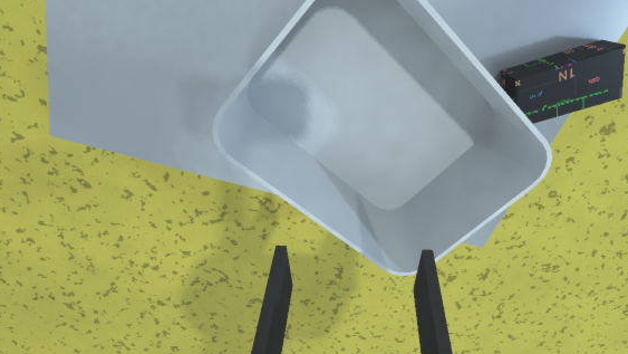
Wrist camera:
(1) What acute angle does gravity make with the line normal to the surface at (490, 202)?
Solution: Approx. 90°.
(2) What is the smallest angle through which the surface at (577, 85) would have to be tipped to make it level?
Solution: Approx. 0°.
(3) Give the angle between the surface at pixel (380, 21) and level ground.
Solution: Approx. 0°.
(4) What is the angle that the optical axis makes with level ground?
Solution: Approx. 61°.
